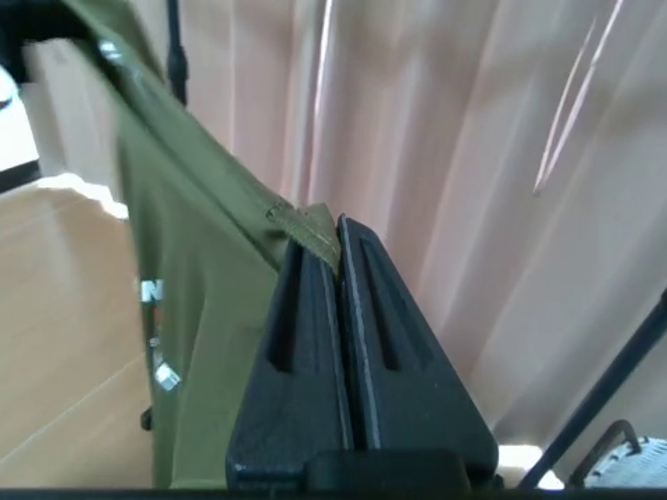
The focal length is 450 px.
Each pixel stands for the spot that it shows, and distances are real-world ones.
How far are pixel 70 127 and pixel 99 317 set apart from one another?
0.57m

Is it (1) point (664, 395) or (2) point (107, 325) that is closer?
(1) point (664, 395)

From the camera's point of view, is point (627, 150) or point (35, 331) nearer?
point (627, 150)

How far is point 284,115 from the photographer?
91.3 centimetres

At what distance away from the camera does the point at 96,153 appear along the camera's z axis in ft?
4.30

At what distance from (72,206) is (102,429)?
36.89 inches

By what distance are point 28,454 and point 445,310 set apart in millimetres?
992

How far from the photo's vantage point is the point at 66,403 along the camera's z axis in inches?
41.97

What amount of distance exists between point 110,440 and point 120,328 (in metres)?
0.32

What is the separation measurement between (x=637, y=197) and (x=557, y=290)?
21.6cm

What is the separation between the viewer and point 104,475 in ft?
3.12

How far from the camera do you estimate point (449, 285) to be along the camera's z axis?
3.161 ft

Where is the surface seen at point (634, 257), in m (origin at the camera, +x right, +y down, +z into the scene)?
(0.484, 0.013, 0.765)

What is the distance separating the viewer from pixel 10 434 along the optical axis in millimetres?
1003

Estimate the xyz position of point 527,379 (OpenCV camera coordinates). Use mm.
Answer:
(416, 280, 1004)

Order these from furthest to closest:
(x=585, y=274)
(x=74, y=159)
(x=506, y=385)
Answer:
1. (x=74, y=159)
2. (x=506, y=385)
3. (x=585, y=274)

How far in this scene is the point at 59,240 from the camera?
147.5 cm

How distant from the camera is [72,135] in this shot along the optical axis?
1.31 meters

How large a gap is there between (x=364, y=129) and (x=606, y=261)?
0.47m

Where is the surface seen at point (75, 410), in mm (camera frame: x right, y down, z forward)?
(-627, 392, 1056)

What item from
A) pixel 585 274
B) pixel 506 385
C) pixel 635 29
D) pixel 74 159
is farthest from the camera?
pixel 74 159

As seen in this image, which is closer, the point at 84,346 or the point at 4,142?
the point at 84,346

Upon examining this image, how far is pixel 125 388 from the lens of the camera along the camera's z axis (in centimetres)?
110.2
